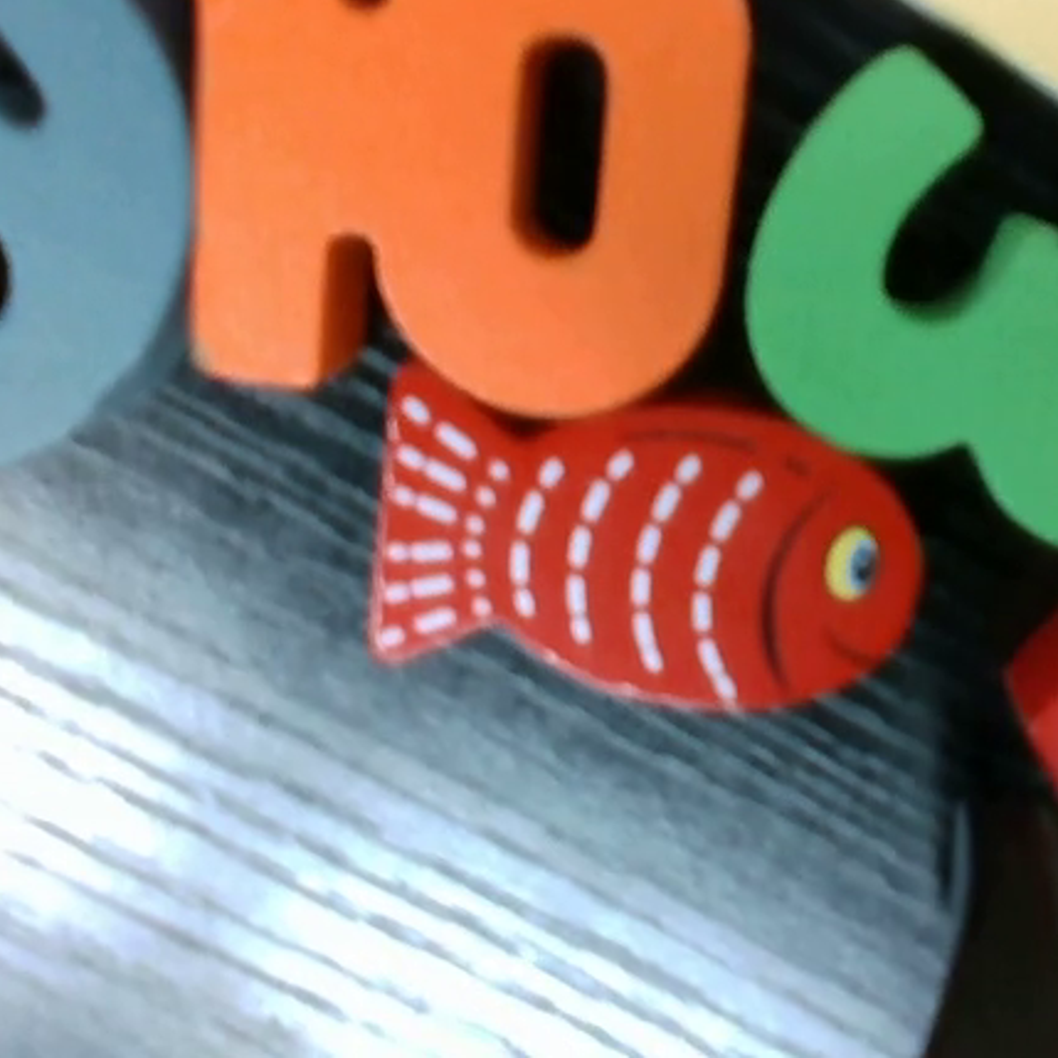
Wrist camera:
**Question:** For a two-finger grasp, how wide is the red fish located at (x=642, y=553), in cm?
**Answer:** My estimate is 2.3 centimetres.

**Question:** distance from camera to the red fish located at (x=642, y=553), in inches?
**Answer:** 4.3 inches from the camera.

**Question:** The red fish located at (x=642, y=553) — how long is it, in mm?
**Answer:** It's about 41 millimetres long.

